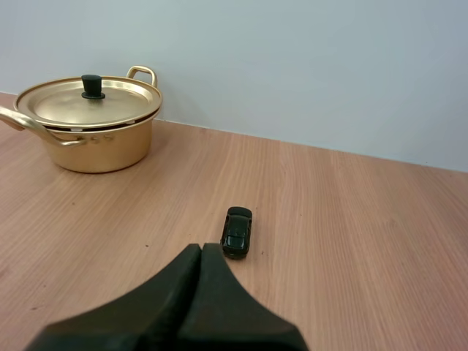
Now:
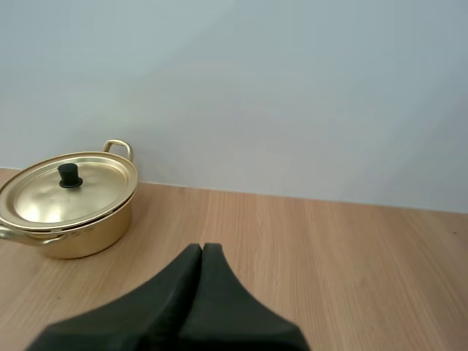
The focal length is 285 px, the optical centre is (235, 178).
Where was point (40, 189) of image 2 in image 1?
[62, 99]
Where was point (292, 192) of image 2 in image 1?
[317, 141]
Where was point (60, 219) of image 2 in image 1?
[80, 122]
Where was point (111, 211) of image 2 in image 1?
[133, 121]
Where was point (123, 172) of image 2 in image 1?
[147, 96]
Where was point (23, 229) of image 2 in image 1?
[44, 124]
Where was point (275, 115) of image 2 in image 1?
[309, 49]
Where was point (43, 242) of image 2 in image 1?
[62, 143]
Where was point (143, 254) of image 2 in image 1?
[161, 177]
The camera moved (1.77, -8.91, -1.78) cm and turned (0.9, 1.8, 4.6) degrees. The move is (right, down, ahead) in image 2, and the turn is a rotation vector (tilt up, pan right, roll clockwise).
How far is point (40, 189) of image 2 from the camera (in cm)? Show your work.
Same point in image 1: (62, 99)
Lens distortion: small
Corrected for the turn = (62, 99) rotated by (-0.9, -1.8, -4.6) degrees = (44, 117)
Shift in y = 117 - 189 = -72 px
Pixels from centre = 117 - 178 = -61 px
Depth = (focal length * move down - pixels from centre * move ahead) / shift = (285 * (-8.91) - (-61) * (-1.78)) / (-72) = (-2539.35 - 108.58) / (-72) = -2647.93 / (-72) = 36.8 cm
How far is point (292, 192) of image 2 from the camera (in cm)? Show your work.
Same point in image 1: (317, 141)
Lens distortion: small
Corrected for the turn = (317, 141) rotated by (-0.9, -1.8, -4.6) degrees = (304, 140)
Shift in y = 140 - 192 = -52 px
Pixels from centre = 140 - 178 = -38 px
Depth = (focal length * move down - pixels from centre * move ahead) / shift = (285 * (-8.91) - (-38) * (-1.78)) / (-52) = (-2539.35 - 67.64) / (-52) = -2606.99 / (-52) = 50.1 cm
